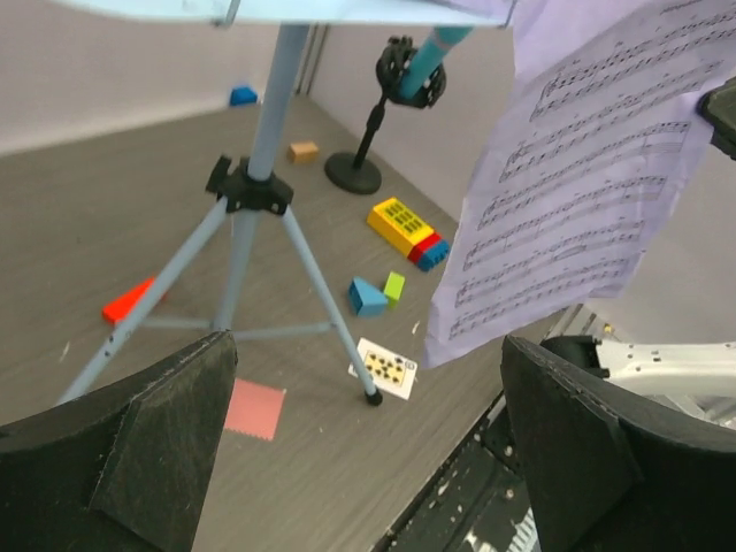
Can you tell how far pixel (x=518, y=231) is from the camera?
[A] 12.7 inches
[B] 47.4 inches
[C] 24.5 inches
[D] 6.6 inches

[A] 12.7 inches

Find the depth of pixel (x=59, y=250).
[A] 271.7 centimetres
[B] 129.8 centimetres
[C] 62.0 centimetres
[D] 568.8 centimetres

[C] 62.0 centimetres

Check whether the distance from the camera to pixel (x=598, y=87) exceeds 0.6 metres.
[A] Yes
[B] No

[B] No

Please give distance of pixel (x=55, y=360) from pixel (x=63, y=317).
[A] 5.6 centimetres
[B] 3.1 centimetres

[A] 5.6 centimetres

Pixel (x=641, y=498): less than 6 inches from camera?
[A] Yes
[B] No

[A] Yes

